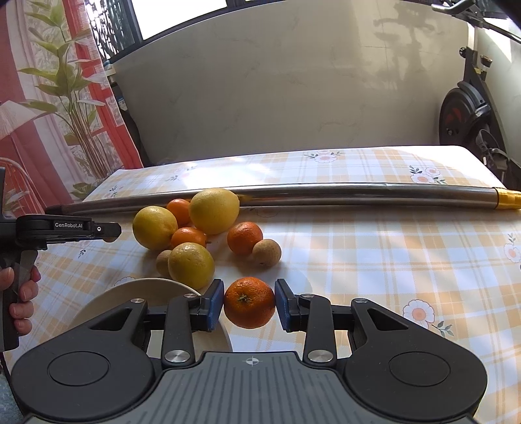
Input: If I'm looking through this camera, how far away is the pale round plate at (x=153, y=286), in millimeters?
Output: It's roughly 225 mm from the lens.
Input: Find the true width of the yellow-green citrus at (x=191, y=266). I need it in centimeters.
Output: Looks like 4.8 cm.
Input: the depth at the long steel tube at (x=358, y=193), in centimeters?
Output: Around 26.8 cm.
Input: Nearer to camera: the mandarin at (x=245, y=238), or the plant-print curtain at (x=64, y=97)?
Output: The mandarin is closest.
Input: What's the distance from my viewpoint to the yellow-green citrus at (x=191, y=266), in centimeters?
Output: Estimated at 22.2 cm.
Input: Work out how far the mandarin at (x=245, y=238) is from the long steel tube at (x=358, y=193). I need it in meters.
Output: It's about 0.145 m.
